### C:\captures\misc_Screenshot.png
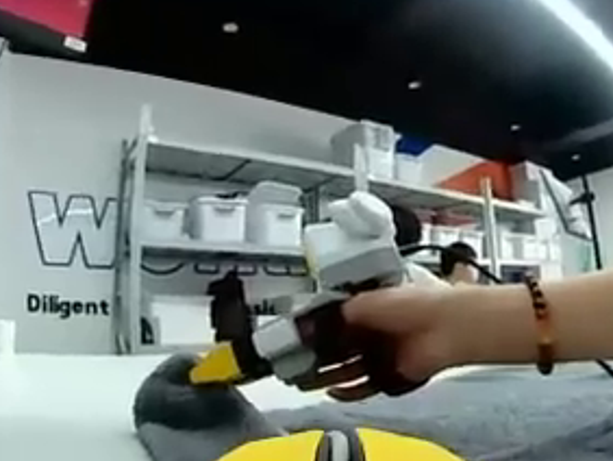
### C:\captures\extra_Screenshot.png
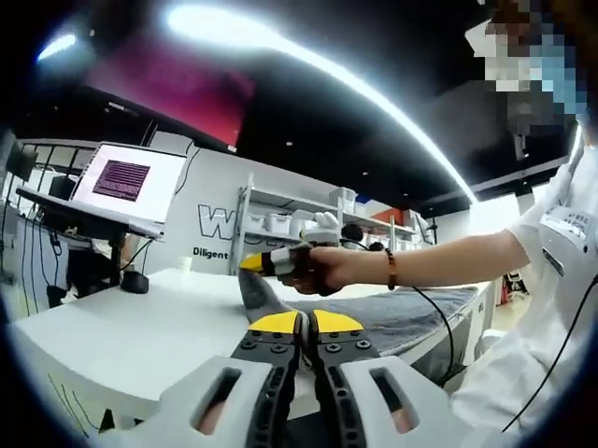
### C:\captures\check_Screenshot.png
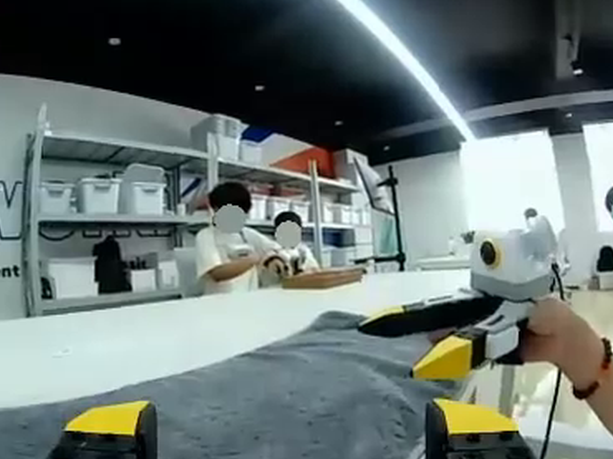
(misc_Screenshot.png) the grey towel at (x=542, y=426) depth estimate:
0.9 feet
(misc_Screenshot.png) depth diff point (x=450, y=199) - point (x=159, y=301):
4.3 feet
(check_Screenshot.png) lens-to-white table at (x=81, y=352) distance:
1.6 feet
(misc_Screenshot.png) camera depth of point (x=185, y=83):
10.7 feet
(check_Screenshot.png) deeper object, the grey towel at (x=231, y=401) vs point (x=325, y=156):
point (x=325, y=156)
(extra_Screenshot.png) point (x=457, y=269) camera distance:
0.7 feet
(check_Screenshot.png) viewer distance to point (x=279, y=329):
2.2 feet
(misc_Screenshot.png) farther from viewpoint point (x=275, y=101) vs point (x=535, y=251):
point (x=535, y=251)
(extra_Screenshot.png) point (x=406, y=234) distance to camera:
14.6 feet
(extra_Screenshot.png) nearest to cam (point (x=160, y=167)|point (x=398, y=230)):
point (x=160, y=167)
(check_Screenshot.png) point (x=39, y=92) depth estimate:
7.1 feet
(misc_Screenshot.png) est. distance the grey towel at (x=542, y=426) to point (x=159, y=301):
7.9 feet
